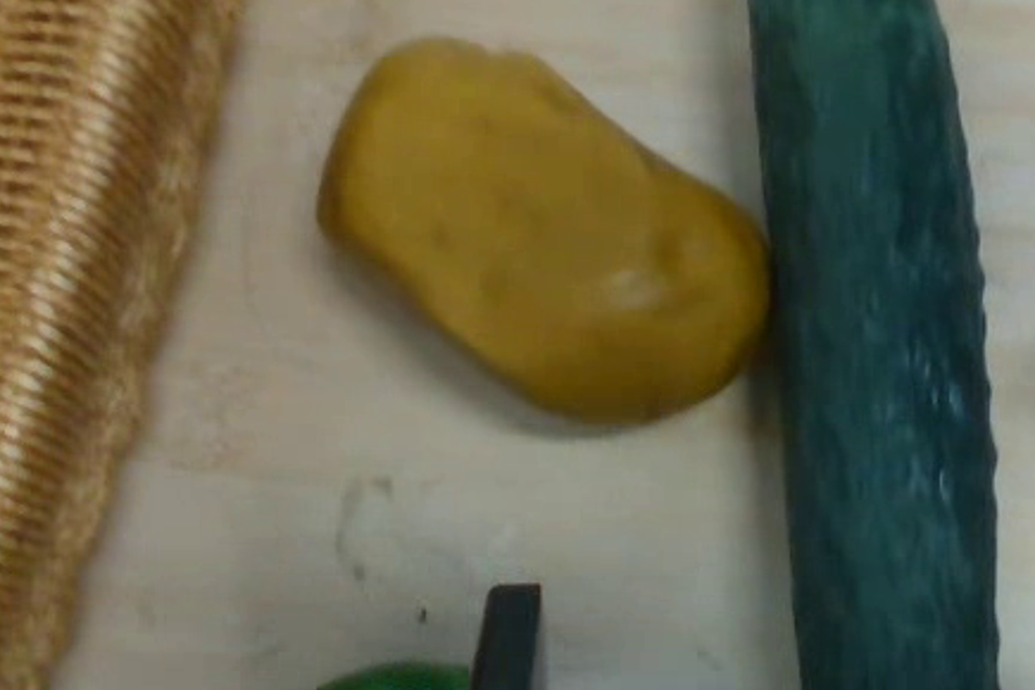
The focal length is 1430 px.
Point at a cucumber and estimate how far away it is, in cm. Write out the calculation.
Location: (855, 98)
Edges: (782, 374), (984, 358)
Span in pixels = sqrt((984 - 782)^2 + (374 - 358)^2) = 203 px
Real span: about 3.4 cm
Distance from the camera = focal length * real span / span in pixels = 1430 * 3.4 / 203 = 24.0 cm
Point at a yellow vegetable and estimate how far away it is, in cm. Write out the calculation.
Location: (598, 272)
Edges: (355, 96), (731, 375)
Span in pixels = sqrt((731 - 355)^2 + (375 - 96)^2) = 468 px
Real span: about 8.6 cm
Distance from the camera = focal length * real span / span in pixels = 1430 * 8.6 / 468 = 26.3 cm
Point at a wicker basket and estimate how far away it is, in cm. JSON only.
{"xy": [46, 27], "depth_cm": 32.8}
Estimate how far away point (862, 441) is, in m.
0.241
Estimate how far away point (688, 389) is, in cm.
25.7
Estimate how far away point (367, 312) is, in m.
0.307
